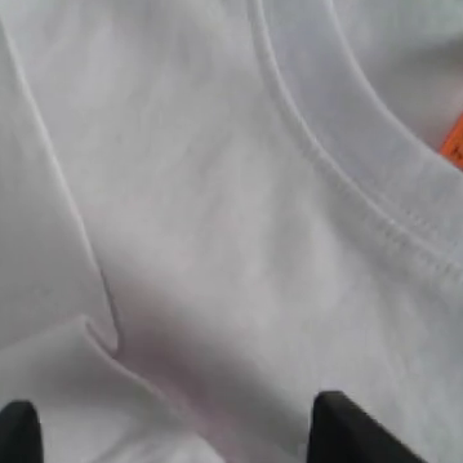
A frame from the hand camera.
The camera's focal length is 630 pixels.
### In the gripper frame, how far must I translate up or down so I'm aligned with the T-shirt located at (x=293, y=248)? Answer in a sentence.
On the wrist cam picture, the T-shirt located at (x=293, y=248) is away from where the fingers aim, vertically, by 27 millimetres up.

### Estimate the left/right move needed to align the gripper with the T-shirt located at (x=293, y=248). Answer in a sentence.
I need to move sideways to line up with the T-shirt located at (x=293, y=248), and the move is 27 millimetres right.

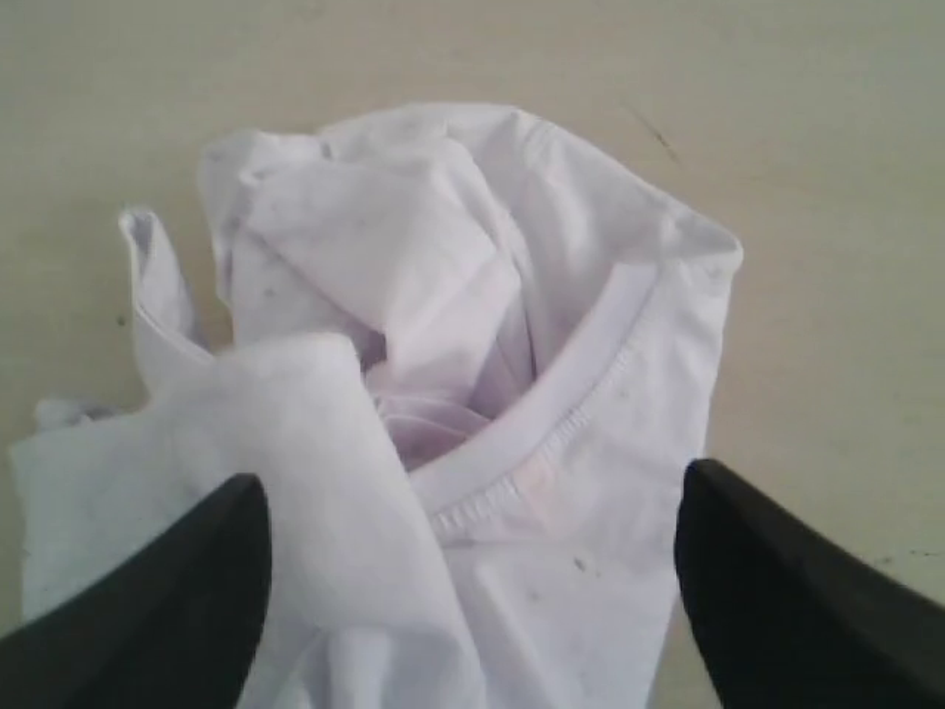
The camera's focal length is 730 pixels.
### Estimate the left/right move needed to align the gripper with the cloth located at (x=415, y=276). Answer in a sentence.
I need to move sideways to line up with the cloth located at (x=415, y=276), and the move is 19 millimetres left.

